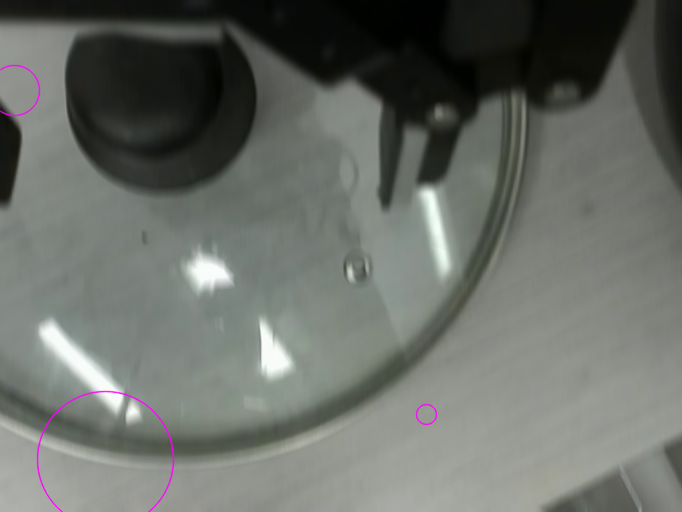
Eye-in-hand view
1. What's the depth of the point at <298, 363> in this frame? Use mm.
249 millimeters.
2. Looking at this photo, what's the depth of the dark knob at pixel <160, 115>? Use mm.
190 millimeters.
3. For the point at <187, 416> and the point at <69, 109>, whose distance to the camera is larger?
The point at <187, 416>.
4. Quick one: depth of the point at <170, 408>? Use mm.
246 millimeters.
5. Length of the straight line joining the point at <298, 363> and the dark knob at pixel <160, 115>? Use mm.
106 millimeters.
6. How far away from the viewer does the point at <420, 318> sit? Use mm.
252 millimeters.
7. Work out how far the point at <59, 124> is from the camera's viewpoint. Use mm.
247 millimeters.
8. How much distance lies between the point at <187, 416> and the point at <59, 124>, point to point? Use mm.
119 millimeters.
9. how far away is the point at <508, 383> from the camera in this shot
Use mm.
253 millimeters.
